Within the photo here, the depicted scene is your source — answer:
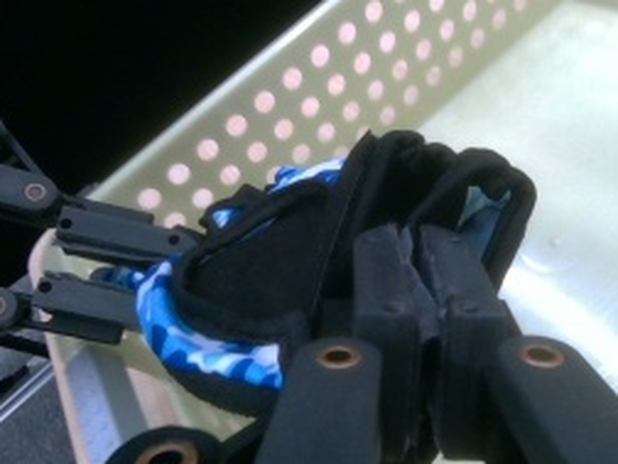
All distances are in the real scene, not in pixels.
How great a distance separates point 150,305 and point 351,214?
47 mm

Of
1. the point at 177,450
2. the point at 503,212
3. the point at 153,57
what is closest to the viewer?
the point at 177,450

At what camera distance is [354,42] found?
225 mm

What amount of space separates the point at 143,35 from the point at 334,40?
420 mm

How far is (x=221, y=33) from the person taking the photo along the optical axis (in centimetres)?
61.2

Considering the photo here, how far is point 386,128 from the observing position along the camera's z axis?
25.6cm

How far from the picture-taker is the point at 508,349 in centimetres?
6.8

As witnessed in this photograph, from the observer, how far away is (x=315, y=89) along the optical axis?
0.23 metres

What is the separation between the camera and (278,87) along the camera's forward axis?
0.22 m

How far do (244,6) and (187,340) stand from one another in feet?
1.90

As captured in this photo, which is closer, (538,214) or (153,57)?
(538,214)

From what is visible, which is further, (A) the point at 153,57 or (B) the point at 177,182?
(A) the point at 153,57

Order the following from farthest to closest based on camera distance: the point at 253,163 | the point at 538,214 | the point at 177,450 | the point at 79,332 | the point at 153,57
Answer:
the point at 153,57 → the point at 253,163 → the point at 538,214 → the point at 79,332 → the point at 177,450

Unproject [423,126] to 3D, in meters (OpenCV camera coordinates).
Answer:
(0.058, -0.053, 0.265)

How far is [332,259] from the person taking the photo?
0.10 meters

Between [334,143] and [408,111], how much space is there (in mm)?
42

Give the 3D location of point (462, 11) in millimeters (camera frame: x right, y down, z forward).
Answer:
(72, -103, 243)

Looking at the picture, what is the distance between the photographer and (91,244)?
16.5 cm

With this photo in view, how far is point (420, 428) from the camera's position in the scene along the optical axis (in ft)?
0.25

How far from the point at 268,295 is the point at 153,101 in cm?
55.5

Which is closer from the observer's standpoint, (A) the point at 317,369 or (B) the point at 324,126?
(A) the point at 317,369

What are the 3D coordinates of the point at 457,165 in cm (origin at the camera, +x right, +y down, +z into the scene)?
(2.7, -1.2, 9.5)

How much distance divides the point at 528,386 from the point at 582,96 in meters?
0.21
